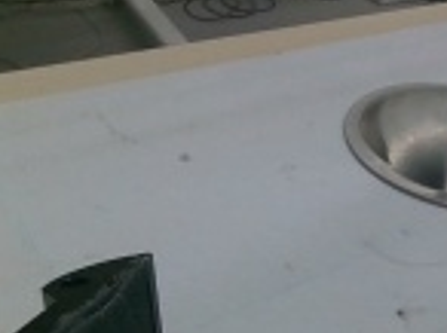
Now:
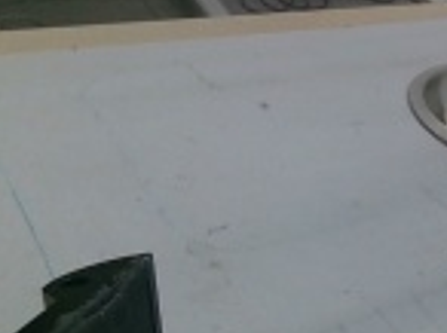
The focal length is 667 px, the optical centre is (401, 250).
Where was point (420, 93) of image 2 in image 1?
[357, 124]
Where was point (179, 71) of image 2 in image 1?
[88, 125]
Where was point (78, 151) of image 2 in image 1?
out of view
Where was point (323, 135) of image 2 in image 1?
[250, 187]
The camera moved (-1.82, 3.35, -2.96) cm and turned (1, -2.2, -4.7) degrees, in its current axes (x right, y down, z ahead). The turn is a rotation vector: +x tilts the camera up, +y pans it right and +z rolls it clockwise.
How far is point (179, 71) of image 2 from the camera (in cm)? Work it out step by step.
In image 1: (88, 125)
Lens distortion: small
Corrected for the turn = (88, 125) rotated by (-1, 2.2, 4.7) degrees = (130, 115)
Shift in x = 130 - 179 = -49 px
Pixels from centre = 130 - 401 = -271 px
Depth = (focal length * move right - pixels from centre * move ahead) / shift = (667 * (-1.82) - (-271) * (-2.96)) / (-49) = (-1213.94 - 802.16) / (-49) = -2016.1 / (-49) = 41.1 cm
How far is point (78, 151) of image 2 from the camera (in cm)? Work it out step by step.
In image 1: out of view, so can't triangulate
Estimated depth ≈ 32.9 cm
